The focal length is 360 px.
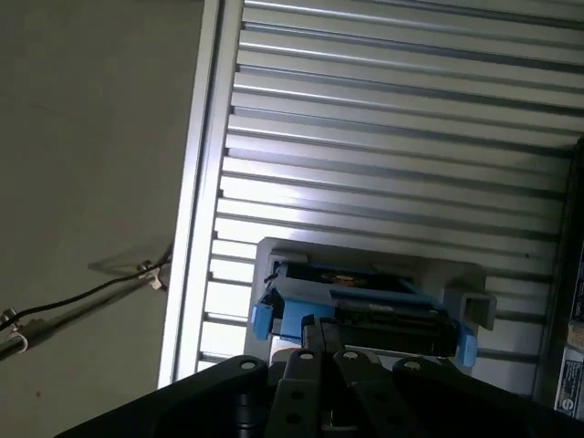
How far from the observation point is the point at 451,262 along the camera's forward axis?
33.6 centimetres

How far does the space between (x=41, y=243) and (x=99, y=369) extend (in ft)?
1.482

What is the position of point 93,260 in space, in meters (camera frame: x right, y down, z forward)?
(-0.633, 0.116, 1.148)

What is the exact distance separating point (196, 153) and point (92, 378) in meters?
1.179

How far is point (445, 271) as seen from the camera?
0.336 metres

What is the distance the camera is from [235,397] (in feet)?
0.315

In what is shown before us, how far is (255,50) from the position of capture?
0.339 metres

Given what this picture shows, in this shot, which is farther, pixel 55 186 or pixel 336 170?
pixel 55 186

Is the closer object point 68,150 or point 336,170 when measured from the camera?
point 336,170

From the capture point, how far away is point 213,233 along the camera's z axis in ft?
1.128

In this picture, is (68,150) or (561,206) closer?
(561,206)

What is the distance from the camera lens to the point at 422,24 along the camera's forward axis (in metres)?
0.331

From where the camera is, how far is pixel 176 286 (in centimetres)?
34.5

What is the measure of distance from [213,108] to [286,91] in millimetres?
71

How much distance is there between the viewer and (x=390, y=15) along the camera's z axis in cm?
33.2

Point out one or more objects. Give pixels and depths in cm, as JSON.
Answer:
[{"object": "disk", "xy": [366, 305], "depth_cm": 20.3}]

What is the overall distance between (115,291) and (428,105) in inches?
44.87

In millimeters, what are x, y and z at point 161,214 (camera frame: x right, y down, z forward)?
(-408, -29, 1139)
